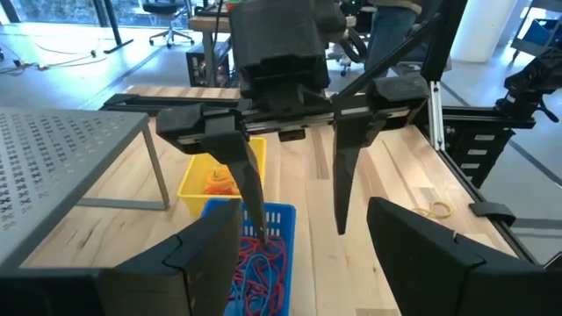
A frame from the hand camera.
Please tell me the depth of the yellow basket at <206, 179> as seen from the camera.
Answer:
The distance between the lens and the yellow basket at <206, 179> is 46 cm.
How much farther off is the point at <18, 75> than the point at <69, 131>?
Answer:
Depth-wise, the point at <18, 75> exceeds the point at <69, 131> by 277 cm.
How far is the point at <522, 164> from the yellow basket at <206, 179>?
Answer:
Measured in 3D, the distance from the point at <522, 164> to the yellow basket at <206, 179> is 246 cm.
